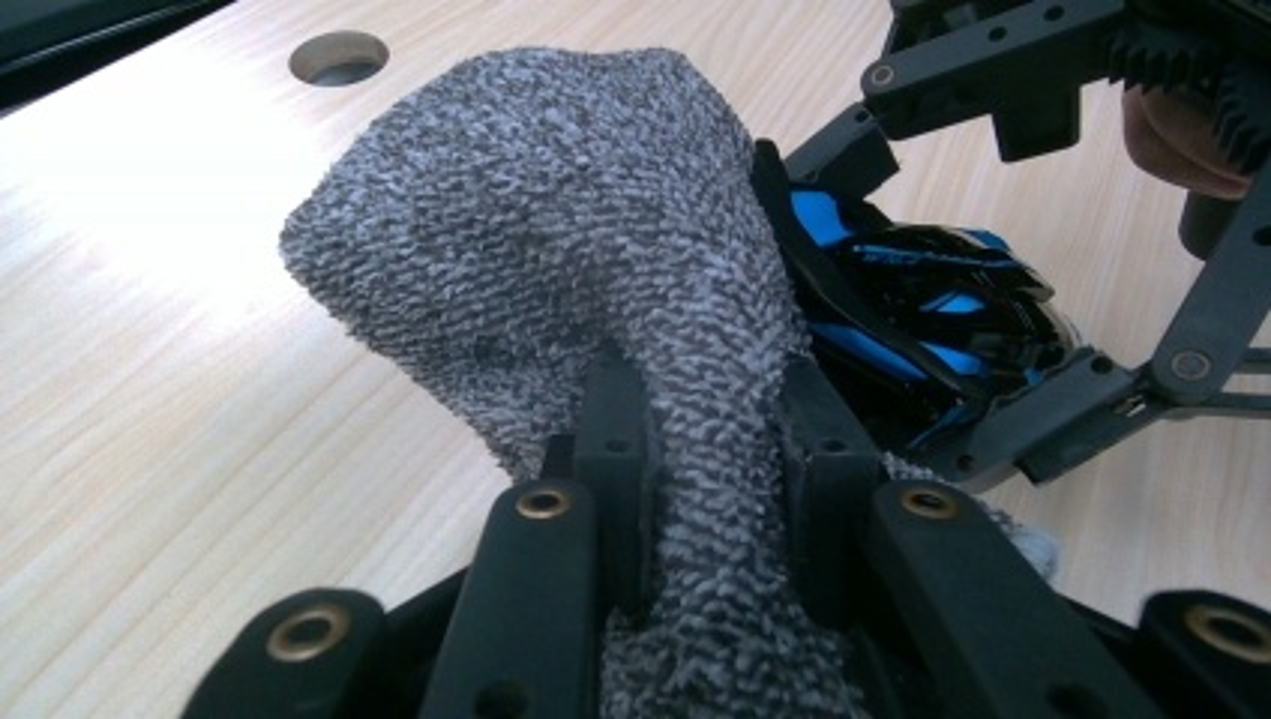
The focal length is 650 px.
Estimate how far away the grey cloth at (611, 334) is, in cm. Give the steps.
Physical size ≈ 9.9 cm
Edge pixels: (433, 81), (839, 660)
Apparent size = √((839 - 433)² + (660 - 81)²) = 707 px
Distance = focal length · physical size / apparent size = 650 · 9.9 / 707 = 9.1 cm
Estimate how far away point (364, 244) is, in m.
0.097
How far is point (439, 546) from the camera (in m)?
0.202
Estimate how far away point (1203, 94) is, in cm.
12.8
